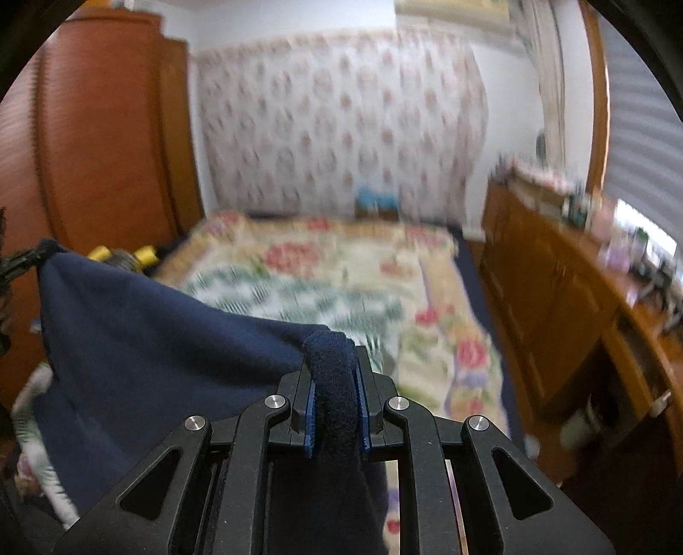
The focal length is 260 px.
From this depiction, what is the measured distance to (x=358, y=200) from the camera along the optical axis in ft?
6.370

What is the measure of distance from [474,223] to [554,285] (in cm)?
112.9

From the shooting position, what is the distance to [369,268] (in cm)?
106.4

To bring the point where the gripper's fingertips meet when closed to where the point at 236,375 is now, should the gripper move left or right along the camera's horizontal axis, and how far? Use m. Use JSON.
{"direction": "left", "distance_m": 0.070}

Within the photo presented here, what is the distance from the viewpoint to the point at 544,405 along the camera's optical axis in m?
0.822

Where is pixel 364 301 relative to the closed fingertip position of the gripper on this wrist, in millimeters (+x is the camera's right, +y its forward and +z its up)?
(85, 634, -17)

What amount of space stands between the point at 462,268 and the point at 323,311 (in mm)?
687

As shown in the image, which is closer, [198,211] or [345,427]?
[345,427]

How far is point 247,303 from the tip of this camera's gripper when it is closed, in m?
0.679

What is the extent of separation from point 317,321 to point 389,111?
1.661 meters

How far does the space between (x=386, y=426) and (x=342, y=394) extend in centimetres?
2.3

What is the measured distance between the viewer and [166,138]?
3.432ft

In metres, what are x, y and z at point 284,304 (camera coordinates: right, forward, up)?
(-0.145, 0.758, -0.062)

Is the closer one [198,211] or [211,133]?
[211,133]

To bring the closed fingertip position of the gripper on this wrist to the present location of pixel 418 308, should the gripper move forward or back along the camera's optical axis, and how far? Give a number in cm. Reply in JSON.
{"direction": "forward", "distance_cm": 71.6}

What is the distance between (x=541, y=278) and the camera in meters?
1.023

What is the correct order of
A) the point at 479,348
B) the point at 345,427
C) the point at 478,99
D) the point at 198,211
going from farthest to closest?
the point at 198,211
the point at 478,99
the point at 479,348
the point at 345,427

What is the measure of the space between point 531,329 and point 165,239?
6.732 feet

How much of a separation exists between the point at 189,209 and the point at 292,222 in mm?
1164

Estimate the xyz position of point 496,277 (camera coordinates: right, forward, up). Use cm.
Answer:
(114.6, 160.9, 4.2)

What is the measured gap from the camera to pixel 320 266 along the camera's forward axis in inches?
42.39

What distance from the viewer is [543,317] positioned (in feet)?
3.213

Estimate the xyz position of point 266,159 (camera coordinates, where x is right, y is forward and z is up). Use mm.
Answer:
(-554, 1927, 1008)

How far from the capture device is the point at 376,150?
1769 millimetres

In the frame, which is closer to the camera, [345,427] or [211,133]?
[345,427]

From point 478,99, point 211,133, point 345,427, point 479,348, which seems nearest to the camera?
point 345,427

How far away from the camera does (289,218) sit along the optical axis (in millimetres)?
1473
